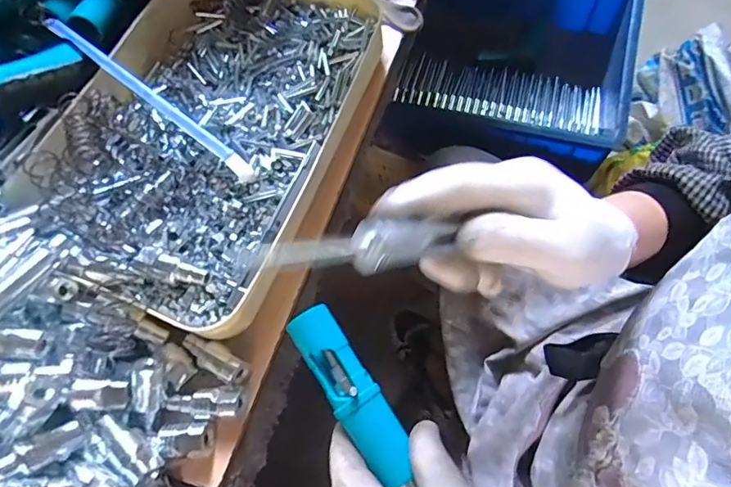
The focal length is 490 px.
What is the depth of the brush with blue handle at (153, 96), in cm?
39.7
